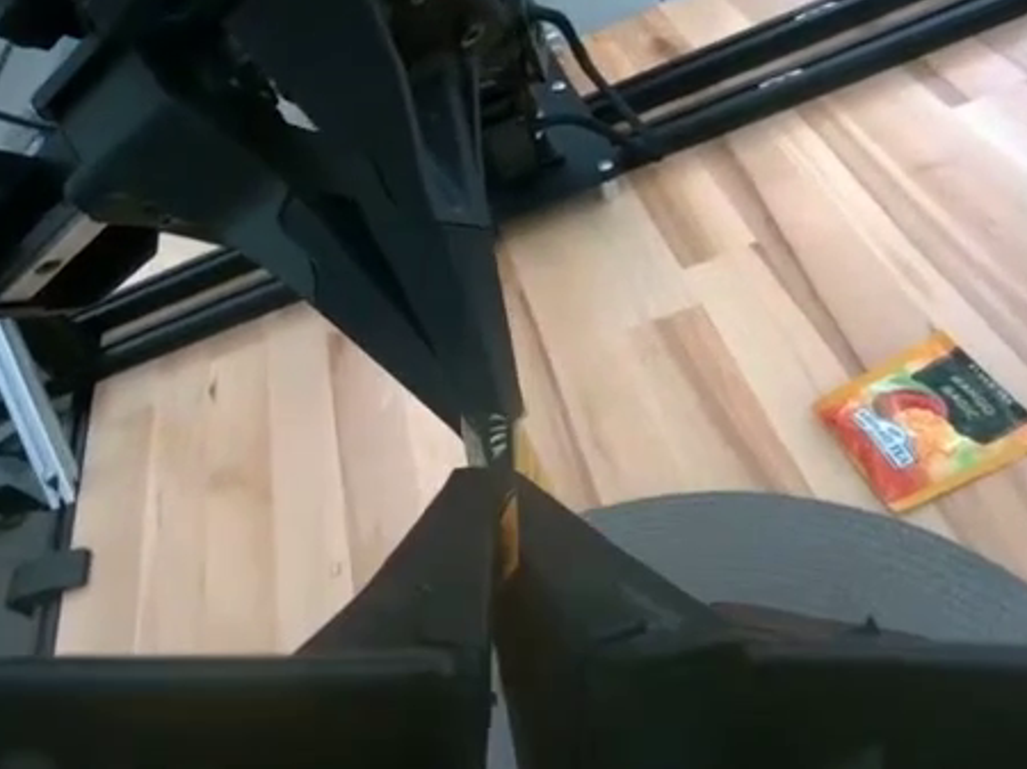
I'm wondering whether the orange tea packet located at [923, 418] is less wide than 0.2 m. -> yes
